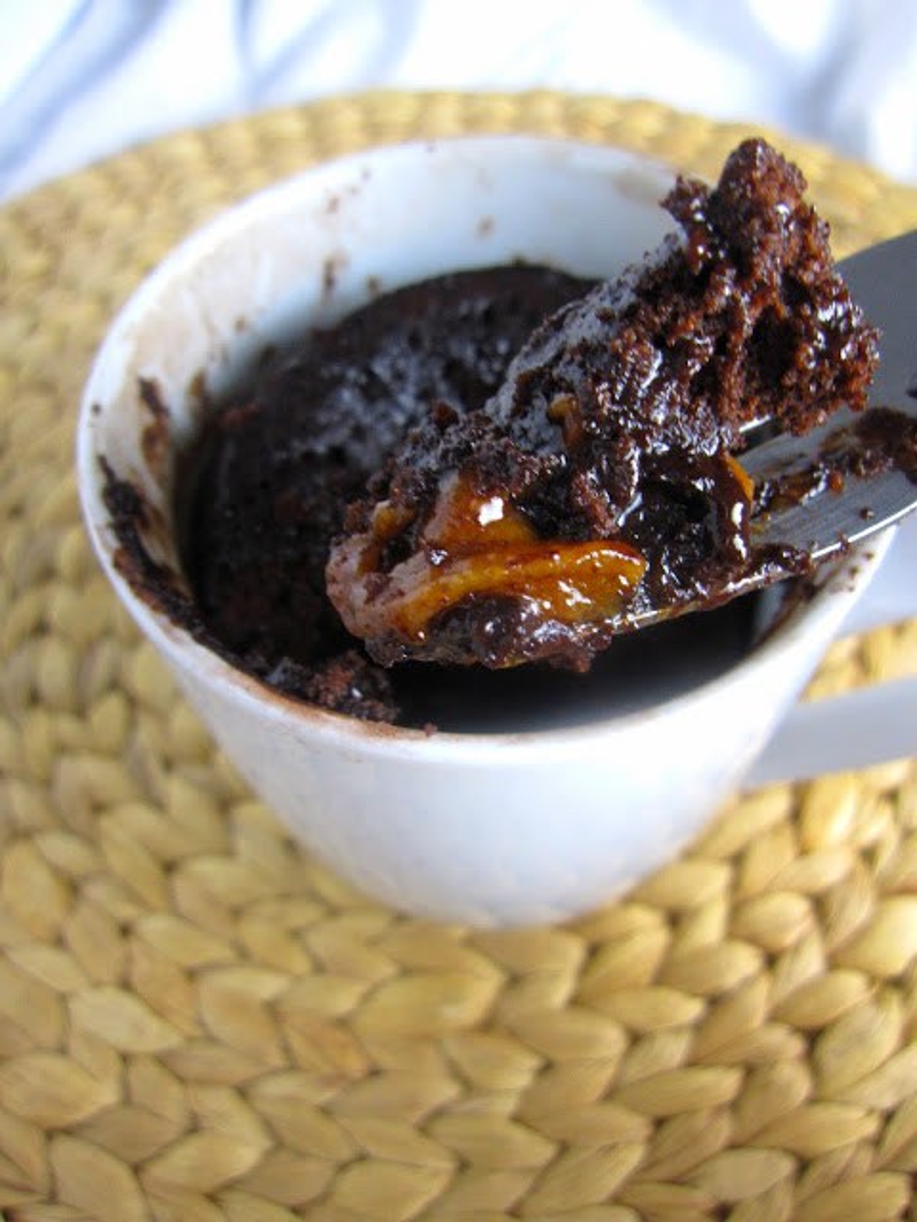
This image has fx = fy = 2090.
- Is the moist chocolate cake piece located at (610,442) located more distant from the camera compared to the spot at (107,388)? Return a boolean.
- False
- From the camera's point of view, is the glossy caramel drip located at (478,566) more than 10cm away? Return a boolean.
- True
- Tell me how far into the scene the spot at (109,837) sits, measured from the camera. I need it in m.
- Approximately 0.262m
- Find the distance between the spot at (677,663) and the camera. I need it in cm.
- Approximately 22.4cm
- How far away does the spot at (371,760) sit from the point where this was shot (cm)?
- Approximately 20.1cm
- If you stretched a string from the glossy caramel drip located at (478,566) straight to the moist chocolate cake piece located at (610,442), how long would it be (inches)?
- Approximately 0.7in
